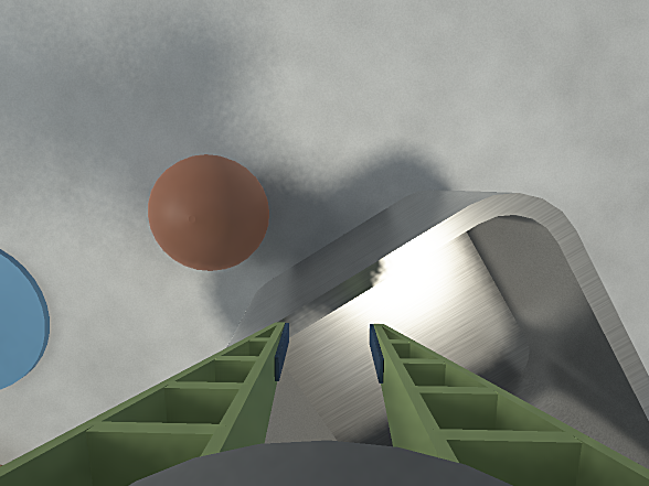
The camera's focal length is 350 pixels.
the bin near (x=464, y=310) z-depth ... 21 centimetres
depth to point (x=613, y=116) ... 20 centimetres
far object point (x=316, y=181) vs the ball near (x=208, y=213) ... point (x=316, y=181)
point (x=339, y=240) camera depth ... 20 centimetres
